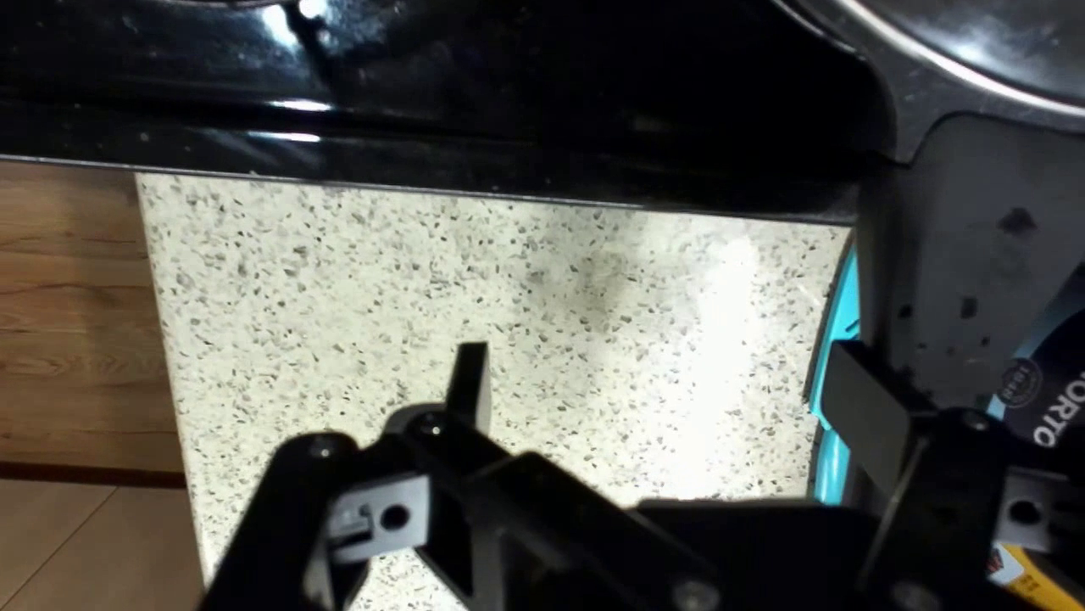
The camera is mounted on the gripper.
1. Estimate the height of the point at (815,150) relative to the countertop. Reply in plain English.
It's 1.8 in up.
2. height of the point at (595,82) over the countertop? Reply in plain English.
It's 1.8 in up.
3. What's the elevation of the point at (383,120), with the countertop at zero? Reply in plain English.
Its height is 1.9 in.
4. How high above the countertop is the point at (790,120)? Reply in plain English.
It's 1.8 in up.
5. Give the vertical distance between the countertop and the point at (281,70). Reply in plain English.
Its height is 1.9 in.
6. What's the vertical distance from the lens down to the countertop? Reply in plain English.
It's 10.0 in up.
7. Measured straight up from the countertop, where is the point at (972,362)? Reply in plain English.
Its height is 4.7 in.
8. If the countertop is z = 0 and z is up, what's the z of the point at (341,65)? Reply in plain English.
Its height is 1.9 in.
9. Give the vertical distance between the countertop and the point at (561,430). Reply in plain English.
It's 0.0 in up.
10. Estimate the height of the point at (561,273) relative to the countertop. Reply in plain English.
Its height is 0.0 in.
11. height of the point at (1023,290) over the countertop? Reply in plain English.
Its height is 4.7 in.
